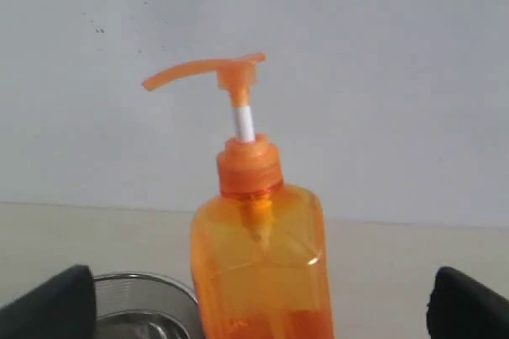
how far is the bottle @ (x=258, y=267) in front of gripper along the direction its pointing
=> Estimated 7.8 cm.
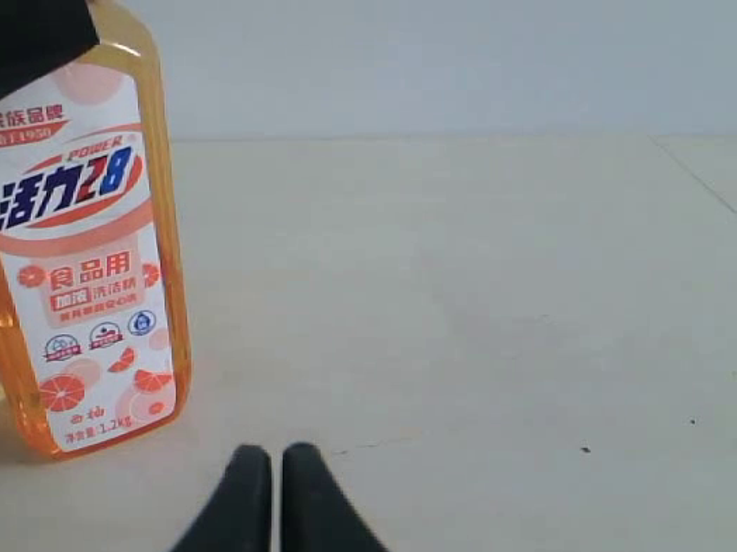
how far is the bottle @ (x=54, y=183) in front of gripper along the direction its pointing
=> Estimated 16.4 cm.
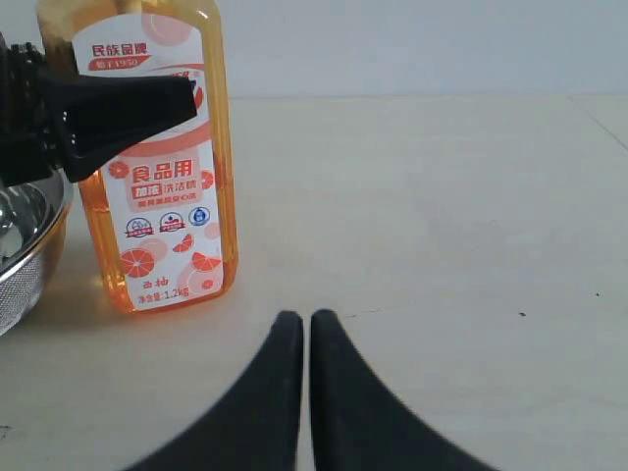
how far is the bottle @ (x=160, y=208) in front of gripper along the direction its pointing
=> Estimated 17.2 cm.
